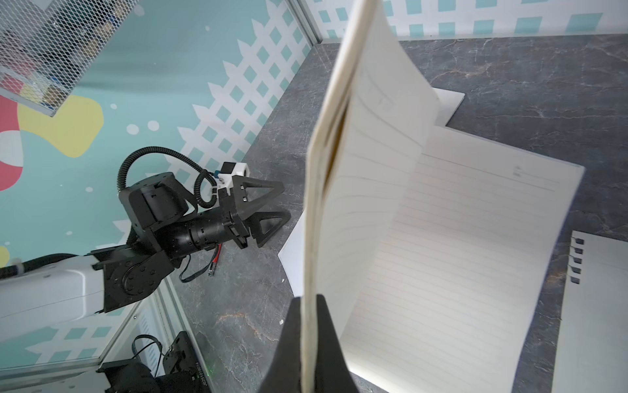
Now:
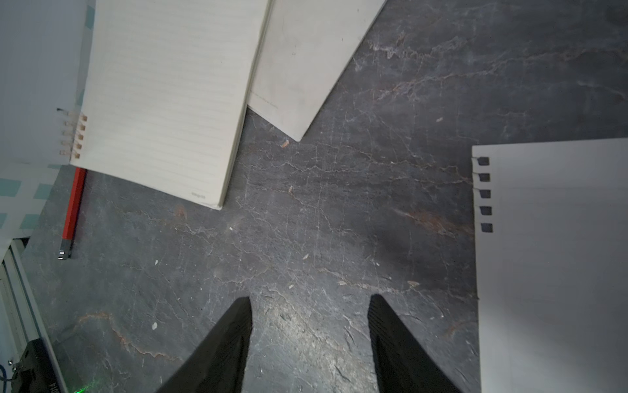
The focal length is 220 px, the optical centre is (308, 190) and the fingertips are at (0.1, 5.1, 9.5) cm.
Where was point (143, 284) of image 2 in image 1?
[272, 294]
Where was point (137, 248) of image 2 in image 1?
[268, 270]
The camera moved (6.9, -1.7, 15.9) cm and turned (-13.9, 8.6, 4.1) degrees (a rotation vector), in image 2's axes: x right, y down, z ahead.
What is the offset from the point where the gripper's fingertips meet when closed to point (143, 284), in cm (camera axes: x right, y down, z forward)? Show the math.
Match in image 1: (272, 294)
Lens distortion: small
With the camera's turn undone = (272, 294) rotated by (13.9, -8.6, -4.1) degrees = (247, 240)
Shift in x = 247 − 143 = 104 px
Pixels from centre = 247 − 308 = -61 px
Depth = (focal length × move right − pixels from centre × move ahead) / shift = (220 × 6.9 − (-61) × 15.9) / 104 = (1518 − (-969.9)) / 104 = 2487.9 / 104 = 23.9 cm
Right of the camera ≈ -18.0 cm
Down from the camera ≈ 9.5 cm
Offset = (right, down, depth) − fingertips = (-18.0, 9.5, 23.9) − (0.1, 5.1, 9.5) = (-18.1, 4.4, 14.4) cm
Would the fingertips close on that exact spot? no
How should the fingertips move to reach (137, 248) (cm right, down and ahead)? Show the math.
Match in image 1: (268, 270)
Lens distortion: small
With the camera's turn undone = (268, 270) rotated by (13.9, -8.6, -4.1) degrees = (240, 219)
Shift in x = 240 − 137 = 103 px
Pixels from centre = 240 − 308 = -68 px
Depth = (focal length × move right − pixels from centre × move ahead) / shift = (220 × 6.9 − (-68) × 15.9) / 103 = (1518 − (-1081.2)) / 103 = 2599.2 / 103 = 25.2 cm
Right of the camera ≈ -19.7 cm
Down from the camera ≈ 6.1 cm
Offset = (right, down, depth) − fingertips = (-19.7, 6.1, 25.2) − (0.1, 5.1, 9.5) = (-19.8, 1.0, 15.7) cm
Would the fingertips close on that exact spot? no
